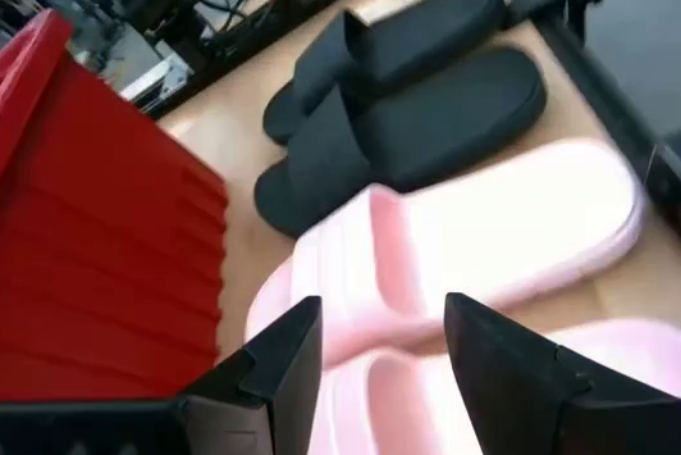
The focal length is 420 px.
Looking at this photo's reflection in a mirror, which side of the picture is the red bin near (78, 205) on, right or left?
Right.
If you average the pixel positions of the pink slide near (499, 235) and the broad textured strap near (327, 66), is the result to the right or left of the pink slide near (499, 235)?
Left.
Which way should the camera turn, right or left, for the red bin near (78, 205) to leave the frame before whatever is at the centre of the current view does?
Right.
